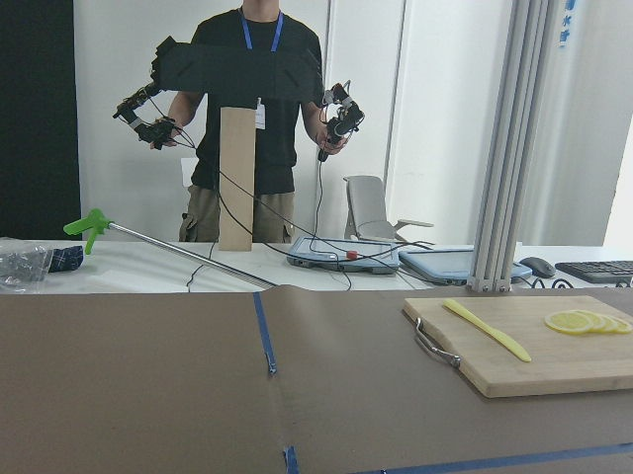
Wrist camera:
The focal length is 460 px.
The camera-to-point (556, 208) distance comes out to 8 feet.
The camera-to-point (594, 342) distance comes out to 2 feet.
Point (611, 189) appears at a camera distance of 8 feet.
